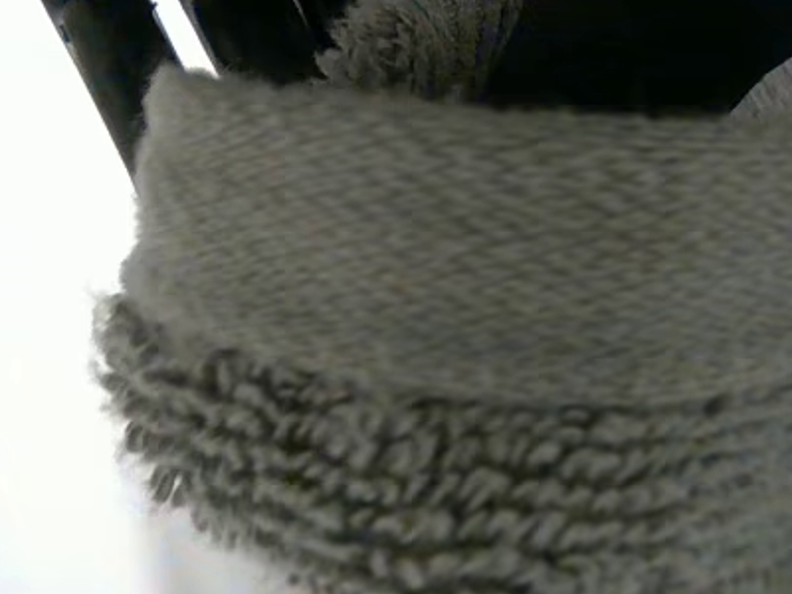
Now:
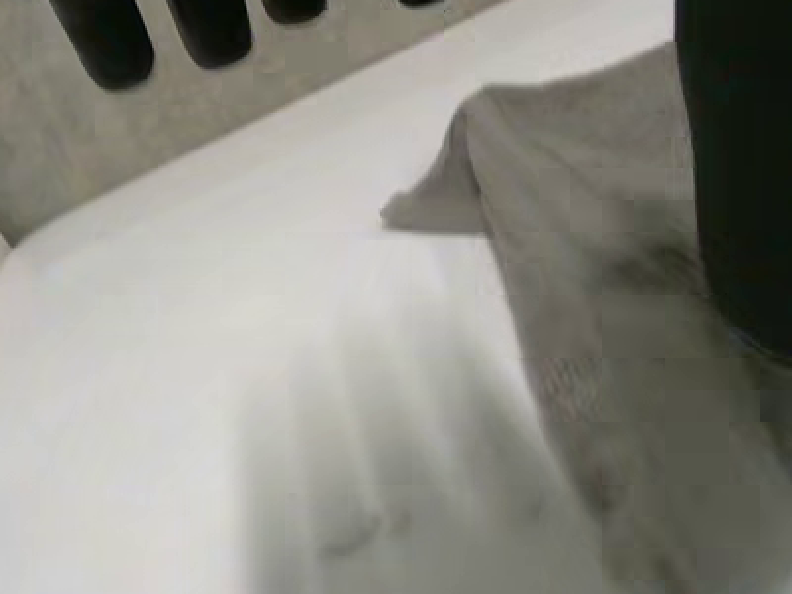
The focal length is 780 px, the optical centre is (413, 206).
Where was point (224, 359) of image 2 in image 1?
out of view
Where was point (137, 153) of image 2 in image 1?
out of view
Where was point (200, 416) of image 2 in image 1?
out of view
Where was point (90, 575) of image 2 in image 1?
out of view
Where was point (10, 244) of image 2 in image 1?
out of view
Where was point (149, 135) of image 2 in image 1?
out of view
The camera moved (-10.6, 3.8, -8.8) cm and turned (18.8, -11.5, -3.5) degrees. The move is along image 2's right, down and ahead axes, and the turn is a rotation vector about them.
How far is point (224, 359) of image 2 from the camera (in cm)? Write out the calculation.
Match in image 1: out of view, so can't triangulate
Estimated depth ≈ 35.1 cm
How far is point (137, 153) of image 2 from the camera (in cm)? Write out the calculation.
Match in image 1: out of view, so can't triangulate
Estimated depth ≈ 73.7 cm
